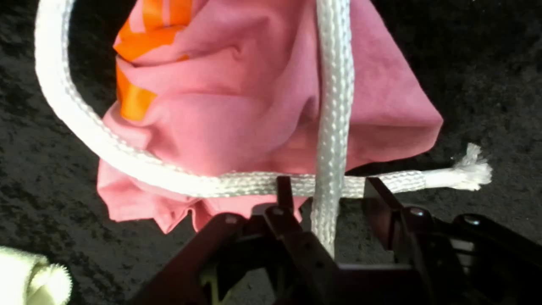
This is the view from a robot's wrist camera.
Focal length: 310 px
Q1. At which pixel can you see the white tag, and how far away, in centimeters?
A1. Not in this picture.

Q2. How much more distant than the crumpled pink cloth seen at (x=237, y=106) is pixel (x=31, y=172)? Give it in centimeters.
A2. 10.4 cm.

